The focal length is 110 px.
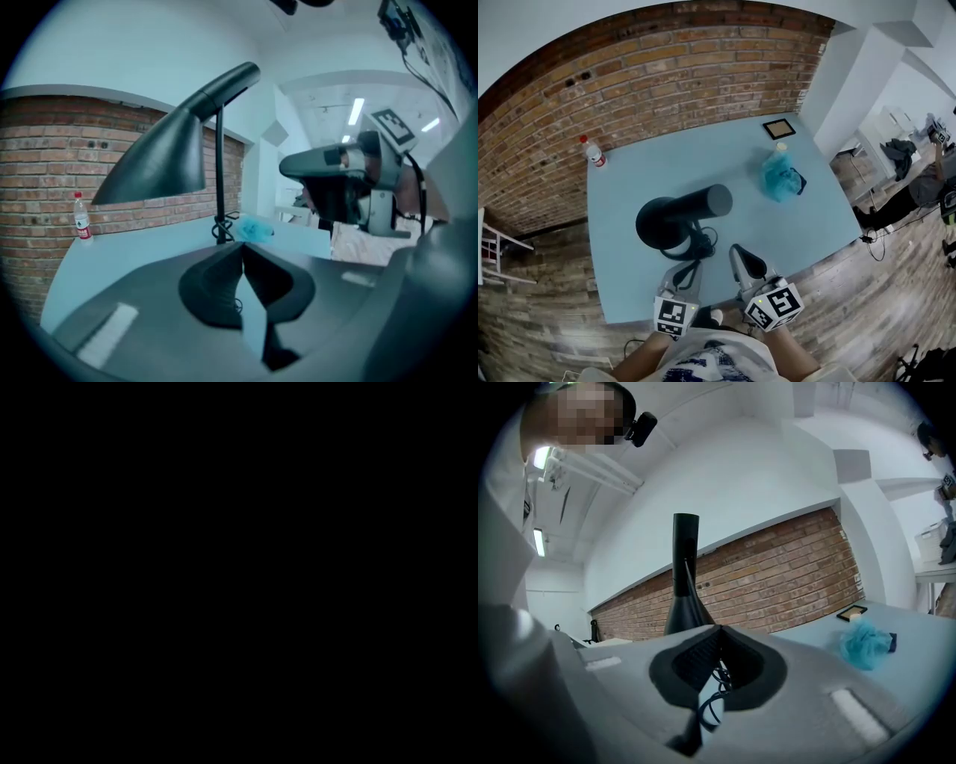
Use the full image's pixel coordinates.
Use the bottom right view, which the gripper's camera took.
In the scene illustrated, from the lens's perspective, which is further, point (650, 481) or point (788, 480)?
point (650, 481)

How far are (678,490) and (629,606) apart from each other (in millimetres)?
1470

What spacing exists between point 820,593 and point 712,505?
0.910m

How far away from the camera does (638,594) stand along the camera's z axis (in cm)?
112.2

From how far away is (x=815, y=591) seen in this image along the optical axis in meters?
0.562

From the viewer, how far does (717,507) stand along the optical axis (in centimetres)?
70.3

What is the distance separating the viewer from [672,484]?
902mm

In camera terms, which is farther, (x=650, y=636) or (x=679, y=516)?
(x=650, y=636)

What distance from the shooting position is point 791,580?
62.5 centimetres

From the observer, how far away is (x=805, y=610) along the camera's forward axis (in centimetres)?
57.6

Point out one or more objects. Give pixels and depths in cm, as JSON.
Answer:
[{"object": "lamp", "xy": [685, 584], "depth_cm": 19.9}]

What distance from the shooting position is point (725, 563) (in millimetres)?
788

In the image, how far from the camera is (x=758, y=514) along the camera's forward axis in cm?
60.4

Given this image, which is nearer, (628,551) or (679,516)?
(679,516)

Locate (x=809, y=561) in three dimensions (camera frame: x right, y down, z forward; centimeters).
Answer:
(55.2, -5.0, 59.1)

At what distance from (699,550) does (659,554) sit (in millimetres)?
389

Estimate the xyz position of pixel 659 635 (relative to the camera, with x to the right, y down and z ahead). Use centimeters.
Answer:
(-60.7, 66.7, 96.9)

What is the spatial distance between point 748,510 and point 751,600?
0.563 meters
